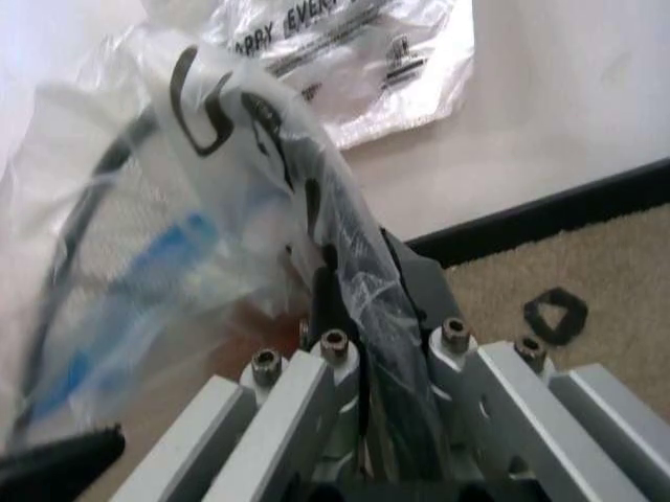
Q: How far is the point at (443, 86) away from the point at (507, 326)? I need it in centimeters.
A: About 23.6 centimetres apart.
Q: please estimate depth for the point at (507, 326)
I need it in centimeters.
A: 41.8 centimetres or so.
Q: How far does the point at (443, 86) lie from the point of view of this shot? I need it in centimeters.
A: About 33.1 centimetres from the camera.
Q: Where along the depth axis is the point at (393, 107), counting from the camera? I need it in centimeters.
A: 36.5 centimetres from the camera.
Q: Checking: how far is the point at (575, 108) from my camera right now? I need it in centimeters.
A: Estimated at 41.1 centimetres.
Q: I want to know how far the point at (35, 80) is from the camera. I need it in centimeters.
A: Depth: 45.7 centimetres.
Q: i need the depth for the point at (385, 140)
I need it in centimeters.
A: The point at (385, 140) sits about 45.0 centimetres away.
